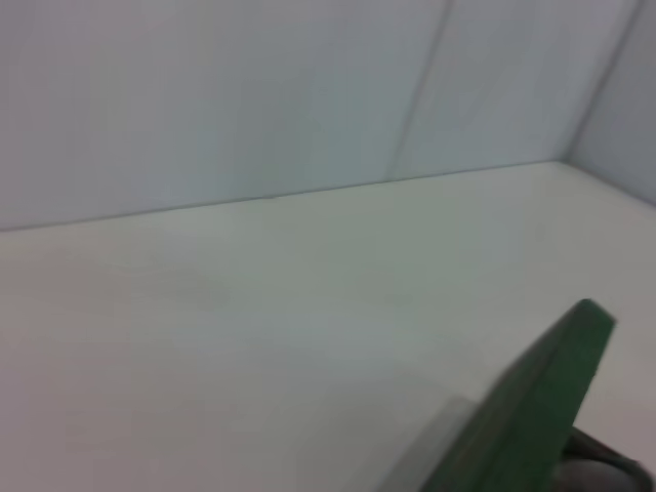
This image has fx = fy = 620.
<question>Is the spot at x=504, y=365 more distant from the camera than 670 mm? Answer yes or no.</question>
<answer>No</answer>
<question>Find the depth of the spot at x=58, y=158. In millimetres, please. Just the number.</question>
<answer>319</answer>
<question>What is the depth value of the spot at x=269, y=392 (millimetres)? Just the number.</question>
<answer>281</answer>
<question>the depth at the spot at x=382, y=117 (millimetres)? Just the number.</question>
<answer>487</answer>
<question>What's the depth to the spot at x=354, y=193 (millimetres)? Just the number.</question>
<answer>507</answer>
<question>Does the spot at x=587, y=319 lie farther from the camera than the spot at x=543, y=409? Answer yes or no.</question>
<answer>Yes</answer>
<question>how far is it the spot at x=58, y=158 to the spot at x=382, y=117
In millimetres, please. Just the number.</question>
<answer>253</answer>
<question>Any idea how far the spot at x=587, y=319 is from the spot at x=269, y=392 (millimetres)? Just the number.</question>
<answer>140</answer>
